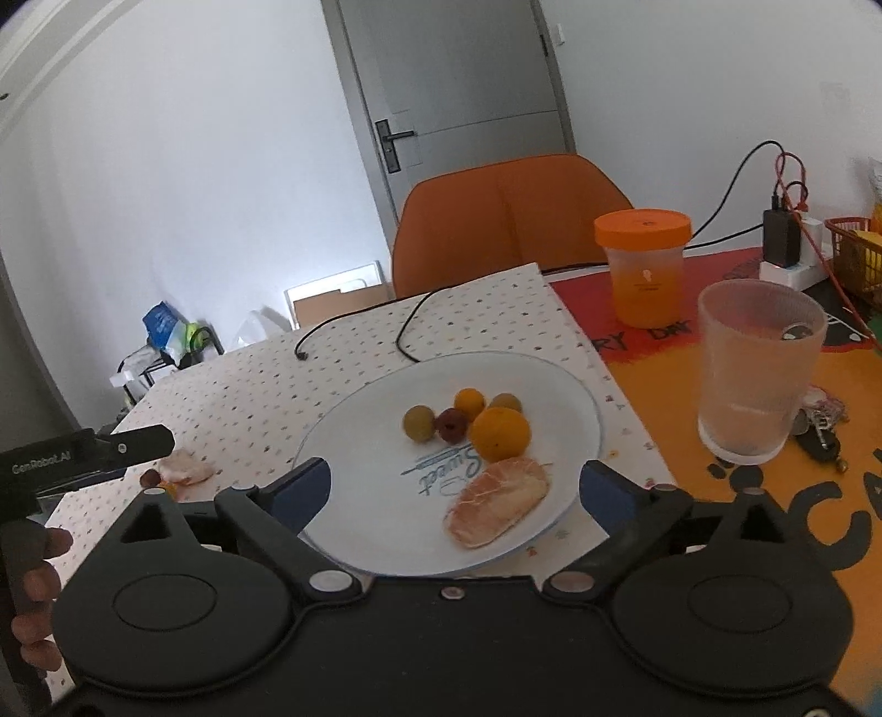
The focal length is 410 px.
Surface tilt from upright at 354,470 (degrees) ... 55
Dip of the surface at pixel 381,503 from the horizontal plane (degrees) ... 7
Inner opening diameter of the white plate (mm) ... 191
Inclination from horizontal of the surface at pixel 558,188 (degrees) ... 64
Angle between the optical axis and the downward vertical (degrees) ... 61
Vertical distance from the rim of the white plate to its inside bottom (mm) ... 33
